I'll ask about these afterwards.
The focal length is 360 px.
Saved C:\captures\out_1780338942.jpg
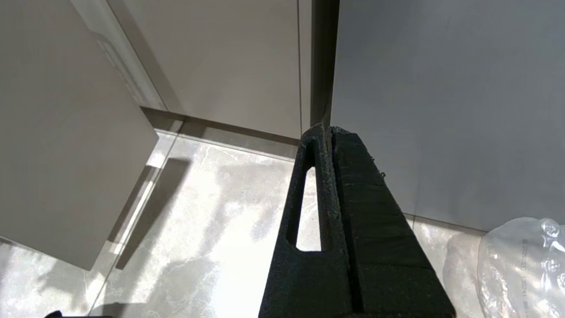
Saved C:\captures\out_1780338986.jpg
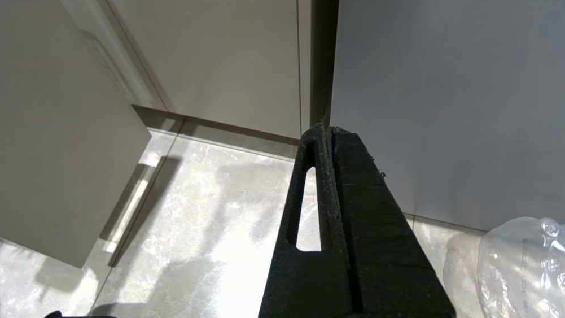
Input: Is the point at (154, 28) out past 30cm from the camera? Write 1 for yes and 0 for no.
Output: 1
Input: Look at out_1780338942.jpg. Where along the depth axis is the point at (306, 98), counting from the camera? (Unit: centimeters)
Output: Roughly 69.1cm.
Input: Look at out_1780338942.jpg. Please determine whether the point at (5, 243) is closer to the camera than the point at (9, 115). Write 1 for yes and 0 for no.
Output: 0
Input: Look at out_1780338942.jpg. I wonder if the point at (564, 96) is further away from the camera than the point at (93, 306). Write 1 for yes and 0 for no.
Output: 0
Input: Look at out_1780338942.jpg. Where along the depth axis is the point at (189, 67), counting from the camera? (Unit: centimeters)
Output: Roughly 69.6cm.
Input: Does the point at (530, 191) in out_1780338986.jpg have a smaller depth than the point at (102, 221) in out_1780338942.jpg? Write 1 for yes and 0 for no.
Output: 1
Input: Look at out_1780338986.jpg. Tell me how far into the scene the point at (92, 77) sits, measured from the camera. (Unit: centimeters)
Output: Roughly 64.3cm.
